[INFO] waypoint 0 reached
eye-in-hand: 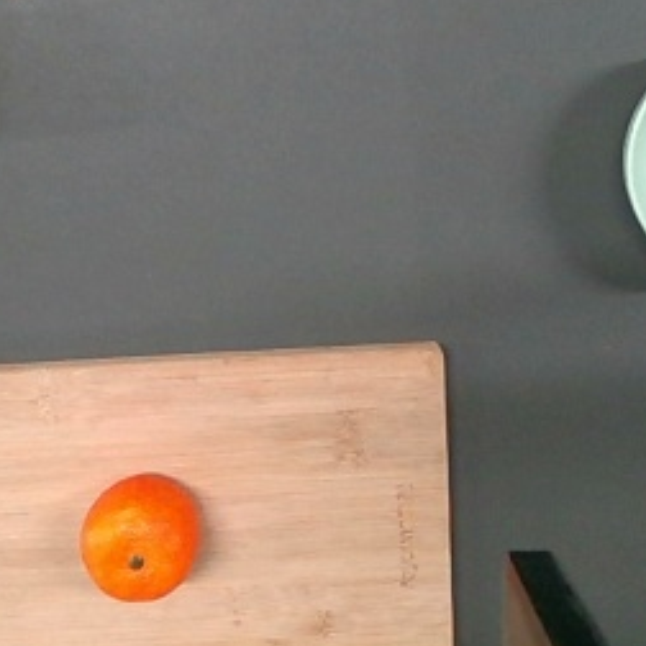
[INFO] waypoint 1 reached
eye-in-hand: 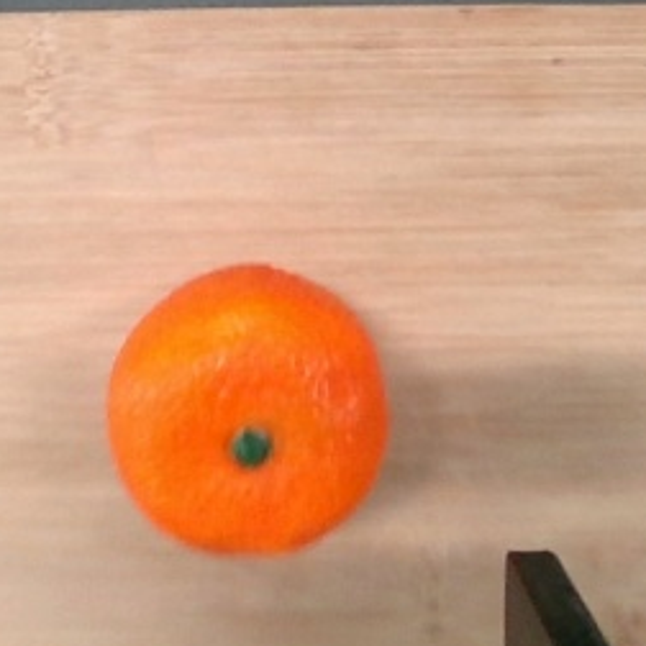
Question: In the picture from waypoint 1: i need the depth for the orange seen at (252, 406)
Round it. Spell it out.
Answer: Twenty-two centimetres.

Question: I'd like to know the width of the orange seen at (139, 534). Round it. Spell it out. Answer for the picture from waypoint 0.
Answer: Seven centimetres.

